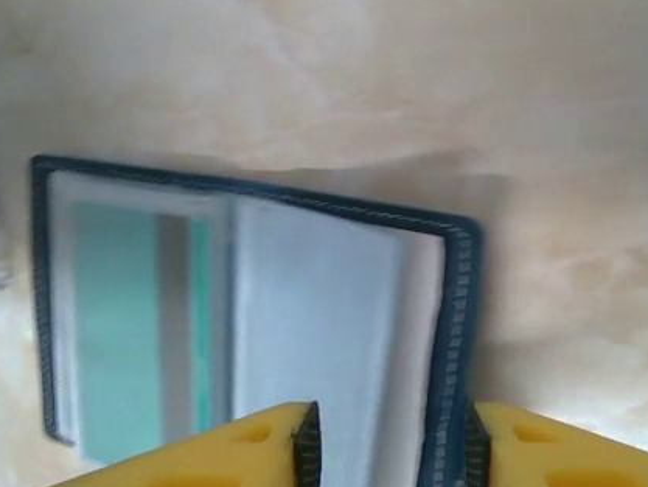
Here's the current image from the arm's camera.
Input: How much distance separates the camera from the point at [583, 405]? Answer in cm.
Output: approximately 14.1 centimeters
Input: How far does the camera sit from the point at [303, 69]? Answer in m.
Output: approximately 0.163 meters
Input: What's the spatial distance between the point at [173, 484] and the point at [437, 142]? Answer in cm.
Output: approximately 10.0 centimeters
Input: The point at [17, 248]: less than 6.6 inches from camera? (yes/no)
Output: no
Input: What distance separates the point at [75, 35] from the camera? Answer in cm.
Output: approximately 20.2 centimeters
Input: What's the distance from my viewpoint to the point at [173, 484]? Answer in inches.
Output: approximately 3.0 inches
